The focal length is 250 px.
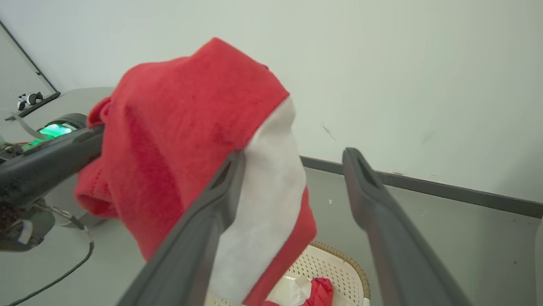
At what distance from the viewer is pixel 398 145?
0.561 m

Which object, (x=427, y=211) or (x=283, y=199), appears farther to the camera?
(x=427, y=211)

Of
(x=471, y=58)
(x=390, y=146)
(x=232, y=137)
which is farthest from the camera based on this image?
(x=390, y=146)

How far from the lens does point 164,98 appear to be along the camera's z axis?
0.352 ft

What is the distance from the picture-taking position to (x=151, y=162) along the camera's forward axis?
11.6 centimetres

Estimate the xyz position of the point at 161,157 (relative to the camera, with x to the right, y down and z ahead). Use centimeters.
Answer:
(-5.0, 0.2, 11.5)

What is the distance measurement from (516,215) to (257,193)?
70.7cm

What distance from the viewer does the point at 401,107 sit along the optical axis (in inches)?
19.67

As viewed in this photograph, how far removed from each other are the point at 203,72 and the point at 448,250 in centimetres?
63.5

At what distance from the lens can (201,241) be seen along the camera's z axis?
0.069 metres

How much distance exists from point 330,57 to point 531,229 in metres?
0.563

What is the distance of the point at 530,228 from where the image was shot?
0.489 meters

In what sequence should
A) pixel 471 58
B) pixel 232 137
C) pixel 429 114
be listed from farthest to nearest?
pixel 429 114 → pixel 471 58 → pixel 232 137

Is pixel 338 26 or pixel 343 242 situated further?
pixel 343 242

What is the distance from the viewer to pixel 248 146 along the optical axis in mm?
98

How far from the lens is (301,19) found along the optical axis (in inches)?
20.54

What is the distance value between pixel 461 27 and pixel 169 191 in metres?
0.460

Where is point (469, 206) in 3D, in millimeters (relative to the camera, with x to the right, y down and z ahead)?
(483, 130, 579)

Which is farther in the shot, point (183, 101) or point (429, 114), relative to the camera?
point (429, 114)

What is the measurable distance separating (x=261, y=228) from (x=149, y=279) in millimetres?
53

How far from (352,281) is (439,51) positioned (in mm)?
416

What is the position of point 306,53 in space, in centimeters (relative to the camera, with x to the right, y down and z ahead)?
(8.3, -23.0, 56.4)

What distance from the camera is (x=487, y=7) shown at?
32.1 centimetres
